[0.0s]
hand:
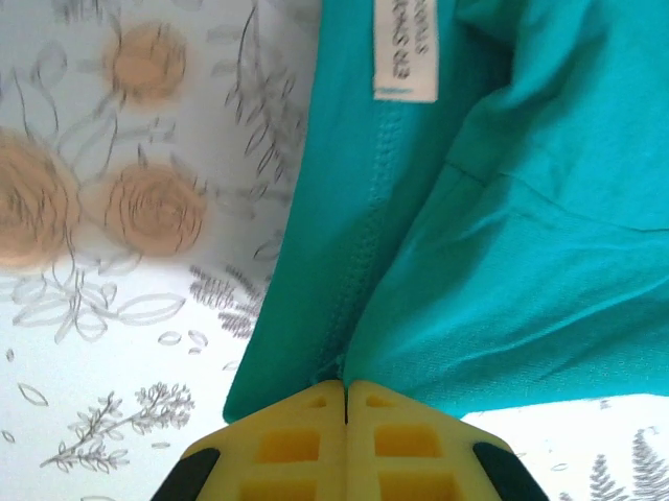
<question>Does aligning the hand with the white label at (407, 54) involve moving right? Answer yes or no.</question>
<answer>yes</answer>
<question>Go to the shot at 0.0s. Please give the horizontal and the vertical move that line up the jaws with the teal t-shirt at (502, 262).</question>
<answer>4.5 cm right and 1.8 cm up</answer>
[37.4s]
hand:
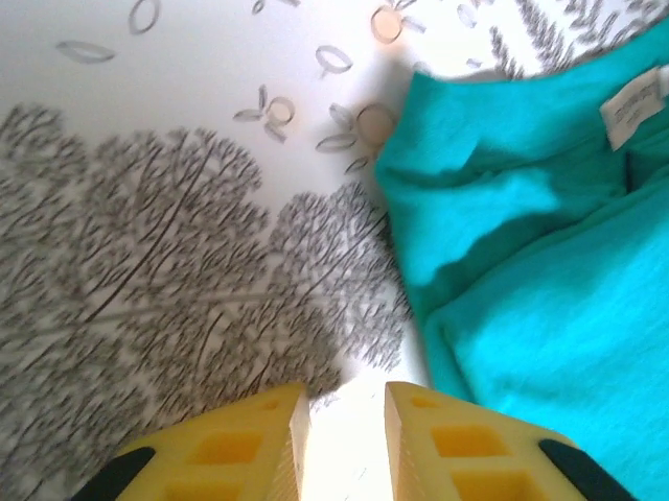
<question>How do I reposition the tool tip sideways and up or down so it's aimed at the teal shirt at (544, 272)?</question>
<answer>5.1 cm right and 2.2 cm up</answer>
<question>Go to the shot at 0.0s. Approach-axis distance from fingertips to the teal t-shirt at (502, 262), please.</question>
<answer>3.4 cm</answer>
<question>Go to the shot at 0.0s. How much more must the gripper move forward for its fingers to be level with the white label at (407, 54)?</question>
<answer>5.1 cm</answer>
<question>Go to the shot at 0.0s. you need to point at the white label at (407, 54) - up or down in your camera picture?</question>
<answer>up</answer>
